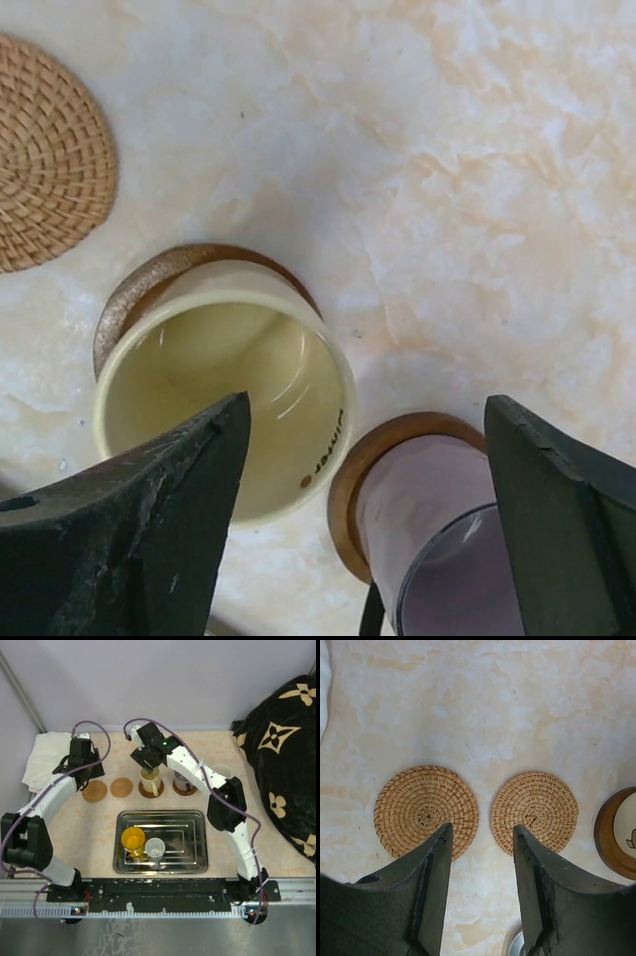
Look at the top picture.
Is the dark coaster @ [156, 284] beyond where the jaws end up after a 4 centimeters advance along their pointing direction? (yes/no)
yes
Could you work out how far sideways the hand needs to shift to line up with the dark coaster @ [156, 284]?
left 10 centimeters
